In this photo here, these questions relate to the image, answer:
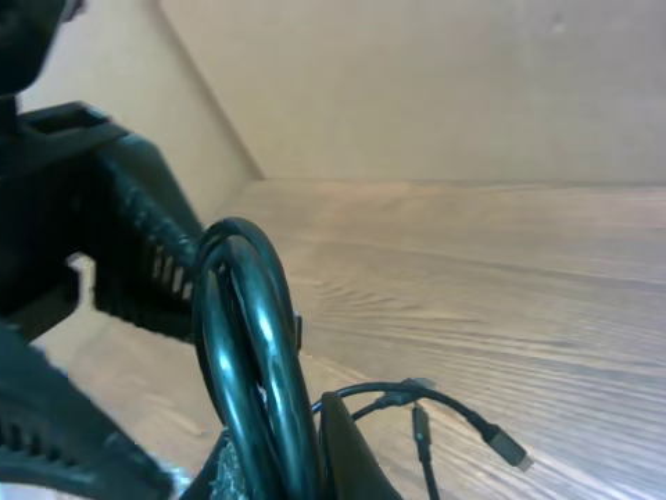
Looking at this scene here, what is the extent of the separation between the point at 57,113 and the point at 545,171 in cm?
66.1

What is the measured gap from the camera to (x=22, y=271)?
0.425 feet

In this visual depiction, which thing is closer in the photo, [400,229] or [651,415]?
[651,415]

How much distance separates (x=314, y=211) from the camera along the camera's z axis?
0.914 m

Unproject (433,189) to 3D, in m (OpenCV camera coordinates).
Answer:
(0.172, -0.105, 0.789)

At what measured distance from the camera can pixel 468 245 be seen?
65.2 centimetres

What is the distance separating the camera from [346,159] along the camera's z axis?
0.900 m

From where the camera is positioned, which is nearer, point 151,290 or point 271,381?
point 271,381

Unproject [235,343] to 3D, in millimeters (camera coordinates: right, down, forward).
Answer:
(-16, 15, 73)

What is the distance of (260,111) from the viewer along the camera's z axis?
3.149 ft

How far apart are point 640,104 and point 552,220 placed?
0.164m

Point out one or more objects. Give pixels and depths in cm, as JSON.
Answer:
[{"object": "cardboard wall", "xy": [465, 84], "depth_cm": 63.9}]

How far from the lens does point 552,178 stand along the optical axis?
2.182ft

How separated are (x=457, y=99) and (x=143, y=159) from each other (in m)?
0.609

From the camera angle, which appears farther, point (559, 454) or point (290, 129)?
point (290, 129)

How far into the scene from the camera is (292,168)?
104.6 cm

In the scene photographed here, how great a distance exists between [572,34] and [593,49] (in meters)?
0.029

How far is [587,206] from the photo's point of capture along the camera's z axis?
60.7cm
